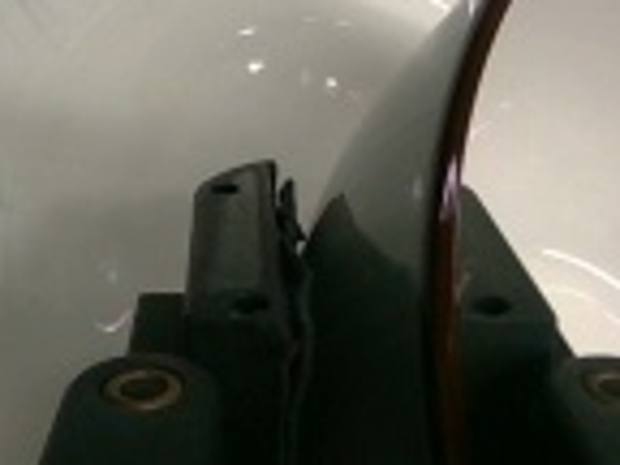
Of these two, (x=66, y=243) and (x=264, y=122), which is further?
(x=264, y=122)

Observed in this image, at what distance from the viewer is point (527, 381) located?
7.5cm

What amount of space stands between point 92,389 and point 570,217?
120 millimetres

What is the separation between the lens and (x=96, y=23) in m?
0.136

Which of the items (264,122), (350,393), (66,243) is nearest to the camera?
(350,393)

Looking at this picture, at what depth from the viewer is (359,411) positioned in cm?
8.1

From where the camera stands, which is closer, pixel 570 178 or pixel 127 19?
pixel 127 19

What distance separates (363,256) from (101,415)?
0.031m

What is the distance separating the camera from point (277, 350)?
0.078 m

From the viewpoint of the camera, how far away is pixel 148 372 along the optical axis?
7.1 centimetres

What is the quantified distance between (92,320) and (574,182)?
9.0cm

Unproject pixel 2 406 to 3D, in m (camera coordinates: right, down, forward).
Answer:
(-0.037, 0.021, 0.109)

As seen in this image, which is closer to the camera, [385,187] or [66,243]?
[385,187]

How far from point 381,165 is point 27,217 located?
2.07 inches

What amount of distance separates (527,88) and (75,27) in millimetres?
72

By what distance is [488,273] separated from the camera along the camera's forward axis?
0.085 m

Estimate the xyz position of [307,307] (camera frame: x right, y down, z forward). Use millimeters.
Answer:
(0, 7, 92)

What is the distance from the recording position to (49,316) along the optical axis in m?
0.118

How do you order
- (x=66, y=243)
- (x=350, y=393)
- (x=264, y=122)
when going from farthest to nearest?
(x=264, y=122), (x=66, y=243), (x=350, y=393)

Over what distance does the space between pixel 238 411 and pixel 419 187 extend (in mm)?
25

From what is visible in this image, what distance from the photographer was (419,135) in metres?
0.087

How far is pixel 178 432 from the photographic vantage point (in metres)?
0.064

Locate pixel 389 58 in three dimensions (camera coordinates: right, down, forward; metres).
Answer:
(0.014, -0.032, 0.174)
